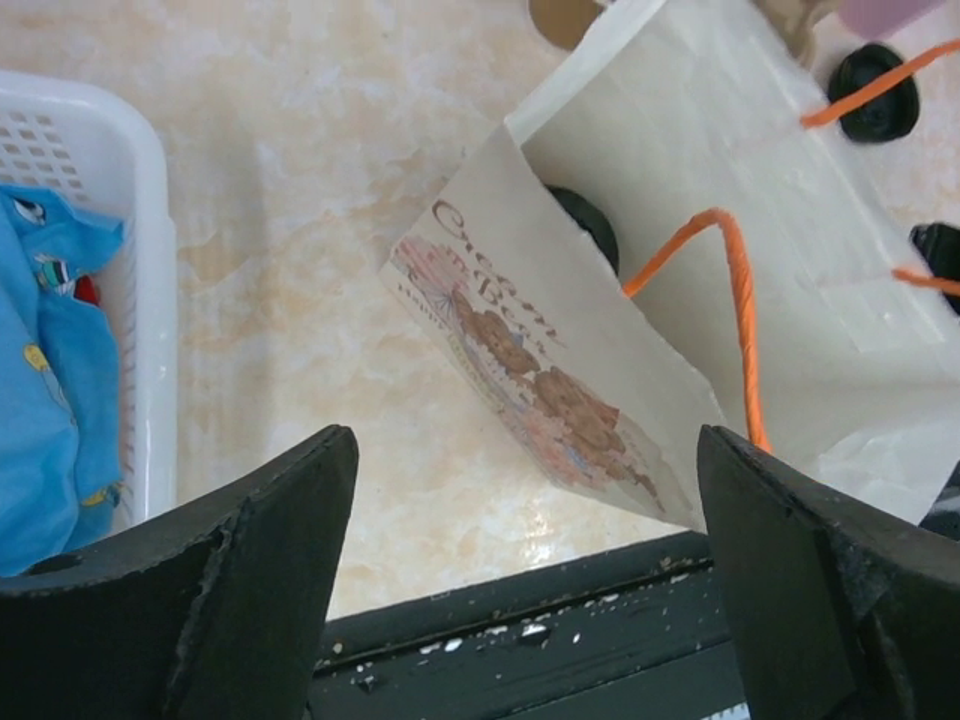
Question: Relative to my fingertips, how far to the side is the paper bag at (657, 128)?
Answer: right by 6.3 centimeters

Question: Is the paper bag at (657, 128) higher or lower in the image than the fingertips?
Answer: higher

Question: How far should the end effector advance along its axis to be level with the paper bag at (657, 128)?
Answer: 20.3 centimeters

